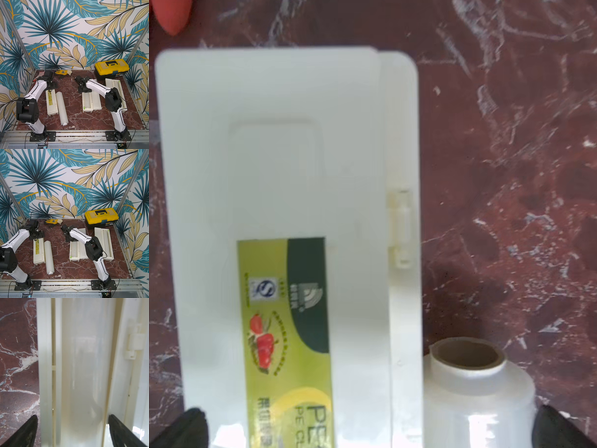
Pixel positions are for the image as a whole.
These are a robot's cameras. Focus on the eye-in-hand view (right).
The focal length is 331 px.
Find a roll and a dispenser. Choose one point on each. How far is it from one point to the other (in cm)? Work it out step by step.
Roll: pixel (479, 440), depth: about 15.5 cm
Dispenser: pixel (286, 155), depth: about 10.9 cm
Offset in the image plane: about 14.0 cm
Depth offset = 15.5 - 10.9 = 4.6 cm
Straight-line distance = sqrt(offset in the image plane^2 + depth offset^2) = sqrt(14.0^2 + 4.6^2) = 14.7 cm
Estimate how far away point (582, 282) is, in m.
0.215
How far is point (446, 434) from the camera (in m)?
0.157
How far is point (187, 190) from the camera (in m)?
0.109
